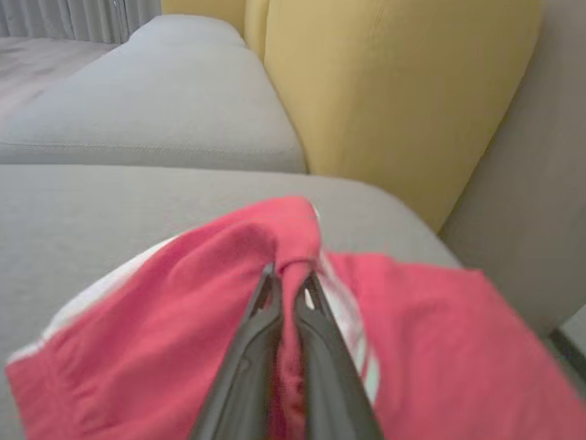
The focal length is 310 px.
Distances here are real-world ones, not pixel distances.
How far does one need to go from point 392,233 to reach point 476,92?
0.317 m

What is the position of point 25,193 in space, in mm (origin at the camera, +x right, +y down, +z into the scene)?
(-257, -26, 285)

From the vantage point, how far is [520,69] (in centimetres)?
48.9

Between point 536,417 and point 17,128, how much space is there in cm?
71.6

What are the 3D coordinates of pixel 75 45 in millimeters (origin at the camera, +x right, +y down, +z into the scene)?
(-1934, -1555, 2745)

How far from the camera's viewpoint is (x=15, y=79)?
5.810 ft

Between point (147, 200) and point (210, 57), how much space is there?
88.8cm

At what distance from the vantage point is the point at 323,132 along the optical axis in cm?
58.2

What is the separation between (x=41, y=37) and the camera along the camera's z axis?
284.9 cm

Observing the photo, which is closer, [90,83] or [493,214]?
[493,214]

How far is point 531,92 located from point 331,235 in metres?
0.469

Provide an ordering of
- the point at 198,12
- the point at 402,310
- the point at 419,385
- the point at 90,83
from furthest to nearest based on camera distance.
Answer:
the point at 198,12 > the point at 90,83 > the point at 402,310 > the point at 419,385

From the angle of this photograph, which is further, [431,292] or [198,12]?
[198,12]

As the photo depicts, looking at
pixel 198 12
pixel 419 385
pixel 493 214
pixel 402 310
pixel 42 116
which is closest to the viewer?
pixel 419 385

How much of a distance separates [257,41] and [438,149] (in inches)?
50.60

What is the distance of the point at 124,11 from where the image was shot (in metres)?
2.875

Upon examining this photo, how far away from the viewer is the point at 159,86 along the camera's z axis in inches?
26.47

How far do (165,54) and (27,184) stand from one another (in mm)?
824

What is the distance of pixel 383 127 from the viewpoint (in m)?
0.512

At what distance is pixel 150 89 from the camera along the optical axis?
0.648m

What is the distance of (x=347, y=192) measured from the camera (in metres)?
0.417

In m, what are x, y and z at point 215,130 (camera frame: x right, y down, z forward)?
(-0.139, -0.159, 0.561)

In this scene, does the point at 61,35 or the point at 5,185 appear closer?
the point at 5,185
